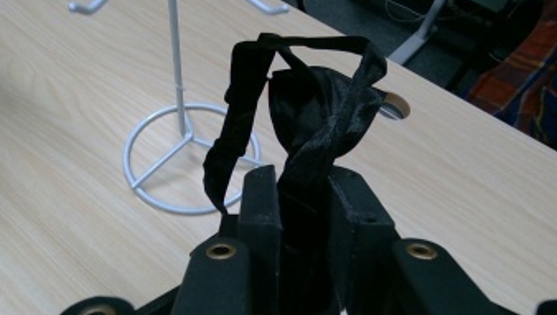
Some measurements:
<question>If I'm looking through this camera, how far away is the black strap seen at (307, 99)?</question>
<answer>The depth is 4.3in.</answer>
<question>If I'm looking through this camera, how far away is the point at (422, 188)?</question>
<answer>The depth is 15.2in.</answer>
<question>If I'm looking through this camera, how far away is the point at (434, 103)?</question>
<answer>The depth is 18.6in.</answer>
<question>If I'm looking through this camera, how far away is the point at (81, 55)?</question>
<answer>The depth is 16.7in.</answer>
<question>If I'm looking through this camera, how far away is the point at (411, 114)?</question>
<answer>The depth is 17.8in.</answer>
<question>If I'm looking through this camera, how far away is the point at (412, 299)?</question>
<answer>The depth is 2.4in.</answer>
